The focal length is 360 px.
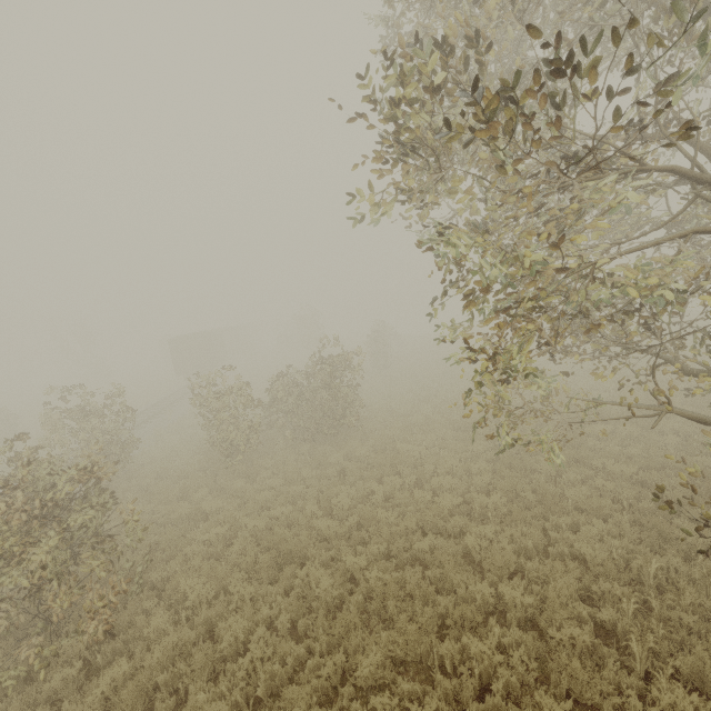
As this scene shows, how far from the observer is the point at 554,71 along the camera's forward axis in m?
2.58

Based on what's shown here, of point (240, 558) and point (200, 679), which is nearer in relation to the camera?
point (200, 679)

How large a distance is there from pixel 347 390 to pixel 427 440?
4.15 meters

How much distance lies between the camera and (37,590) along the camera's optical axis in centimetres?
716

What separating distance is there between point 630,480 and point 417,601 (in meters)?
7.28

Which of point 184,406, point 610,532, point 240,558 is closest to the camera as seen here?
point 610,532

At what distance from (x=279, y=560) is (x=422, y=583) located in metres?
3.47

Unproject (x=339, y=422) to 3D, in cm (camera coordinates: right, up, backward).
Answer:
(-73, -305, -1614)

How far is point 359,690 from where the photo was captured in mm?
5766

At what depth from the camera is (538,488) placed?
968cm

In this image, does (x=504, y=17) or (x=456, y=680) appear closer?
(x=504, y=17)

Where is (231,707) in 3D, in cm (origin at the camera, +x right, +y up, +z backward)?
(-198, -562, -568)

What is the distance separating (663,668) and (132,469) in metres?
18.3

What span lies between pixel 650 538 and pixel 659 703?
3483mm

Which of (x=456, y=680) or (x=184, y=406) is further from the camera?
(x=184, y=406)

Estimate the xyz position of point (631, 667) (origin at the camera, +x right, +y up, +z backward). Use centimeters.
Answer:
(423, -478, -545)

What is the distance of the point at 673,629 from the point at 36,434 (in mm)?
33882

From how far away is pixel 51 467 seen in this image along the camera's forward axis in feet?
26.9

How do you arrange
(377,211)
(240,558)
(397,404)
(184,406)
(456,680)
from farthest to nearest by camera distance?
(184,406)
(397,404)
(240,558)
(456,680)
(377,211)

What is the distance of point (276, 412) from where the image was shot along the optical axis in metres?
16.6

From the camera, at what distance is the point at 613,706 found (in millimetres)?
4930

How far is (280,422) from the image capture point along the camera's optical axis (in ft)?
54.3
